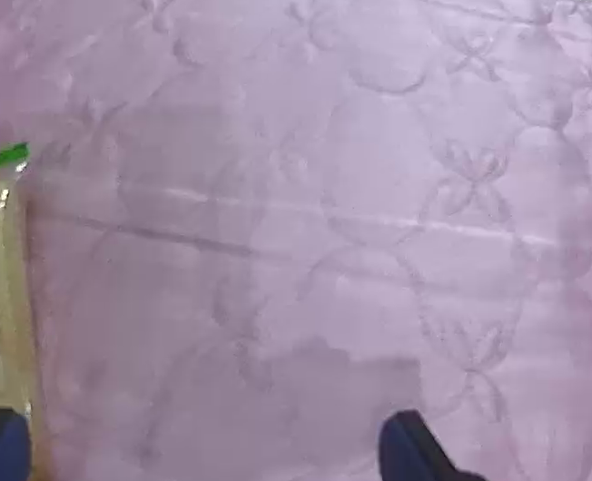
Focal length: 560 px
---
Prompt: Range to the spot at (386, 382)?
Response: About 0.162 meters

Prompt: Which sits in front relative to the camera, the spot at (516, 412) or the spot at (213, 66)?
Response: The spot at (516, 412)

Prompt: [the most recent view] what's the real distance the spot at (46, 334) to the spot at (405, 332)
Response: About 0.112 meters

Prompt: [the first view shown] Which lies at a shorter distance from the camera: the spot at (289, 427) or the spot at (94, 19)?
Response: The spot at (289, 427)

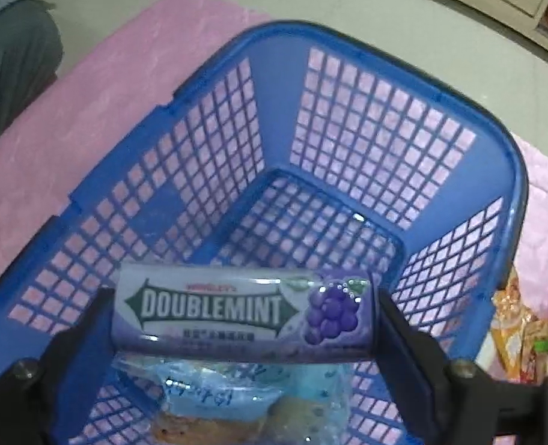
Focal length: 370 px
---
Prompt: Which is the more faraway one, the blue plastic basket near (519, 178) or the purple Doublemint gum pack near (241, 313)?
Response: The blue plastic basket

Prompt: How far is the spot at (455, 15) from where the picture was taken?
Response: About 1.101 meters

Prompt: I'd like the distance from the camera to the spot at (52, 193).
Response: About 0.283 meters

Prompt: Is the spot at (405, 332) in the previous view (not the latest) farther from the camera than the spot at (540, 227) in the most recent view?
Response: No

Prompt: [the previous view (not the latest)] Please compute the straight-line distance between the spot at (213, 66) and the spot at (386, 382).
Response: About 0.141 meters

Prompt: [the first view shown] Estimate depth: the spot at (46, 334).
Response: About 0.159 meters

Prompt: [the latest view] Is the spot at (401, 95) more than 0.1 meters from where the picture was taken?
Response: Yes

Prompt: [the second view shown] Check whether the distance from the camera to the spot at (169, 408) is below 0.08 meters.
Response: No

